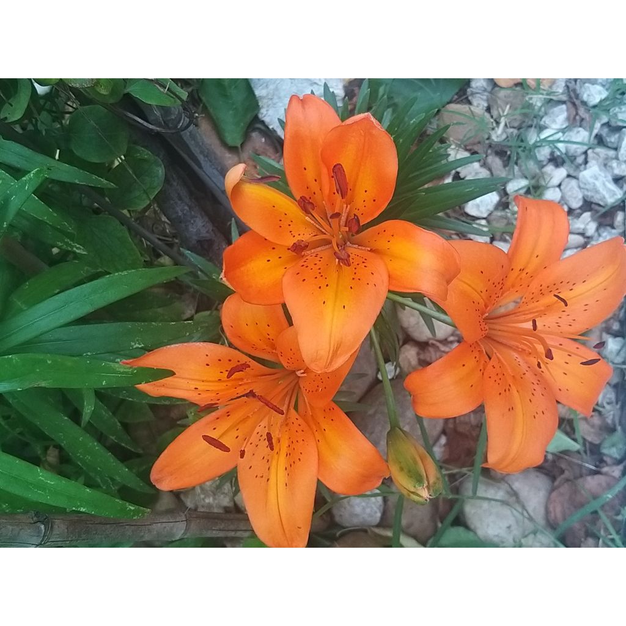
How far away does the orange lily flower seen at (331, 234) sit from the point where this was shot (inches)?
17.2
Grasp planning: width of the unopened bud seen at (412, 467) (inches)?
0.9
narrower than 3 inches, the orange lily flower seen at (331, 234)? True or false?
False.
